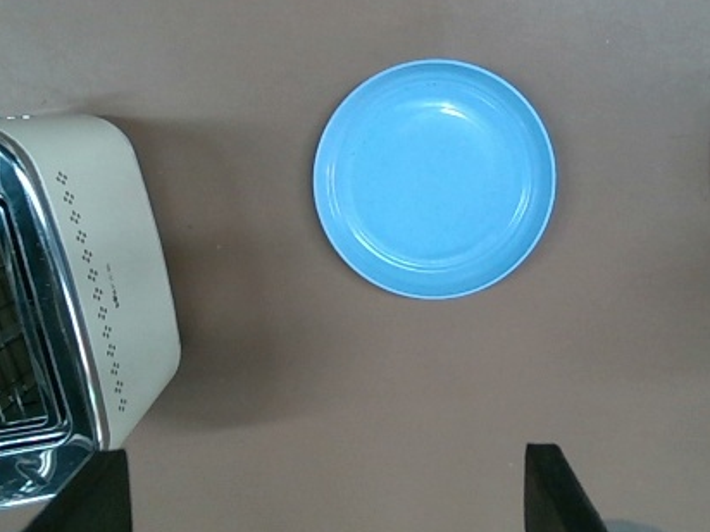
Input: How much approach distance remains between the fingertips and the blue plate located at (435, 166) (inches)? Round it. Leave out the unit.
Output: 16
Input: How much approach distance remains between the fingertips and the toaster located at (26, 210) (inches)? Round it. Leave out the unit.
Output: 9
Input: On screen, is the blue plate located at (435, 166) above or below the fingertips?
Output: above
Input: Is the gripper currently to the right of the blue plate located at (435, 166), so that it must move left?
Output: no
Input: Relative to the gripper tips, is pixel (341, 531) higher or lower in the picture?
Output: lower
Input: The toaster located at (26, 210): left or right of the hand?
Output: left
